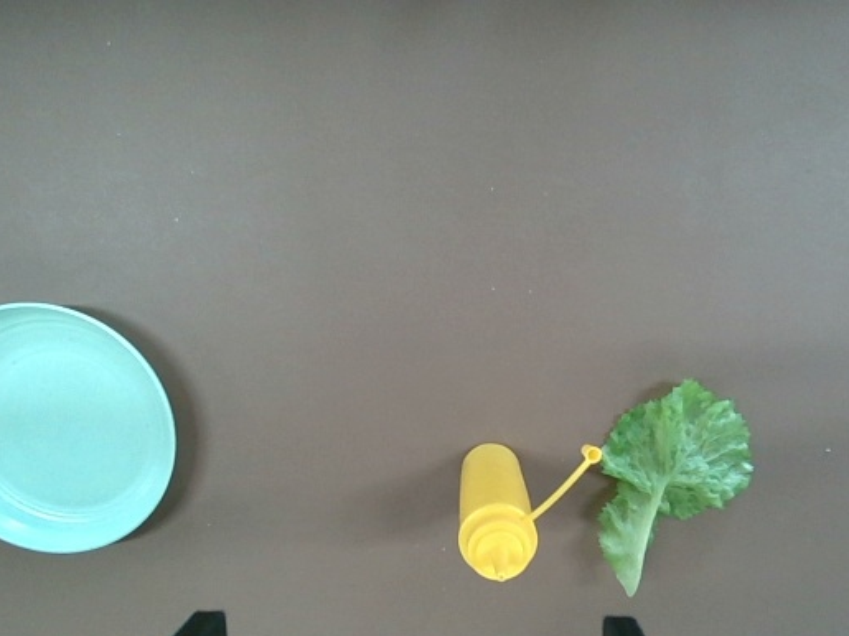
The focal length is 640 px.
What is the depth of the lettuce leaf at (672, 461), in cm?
50.6
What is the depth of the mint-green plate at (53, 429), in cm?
51.5
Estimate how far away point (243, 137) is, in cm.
46.7
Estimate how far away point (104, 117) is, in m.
0.46
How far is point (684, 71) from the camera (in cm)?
45.9
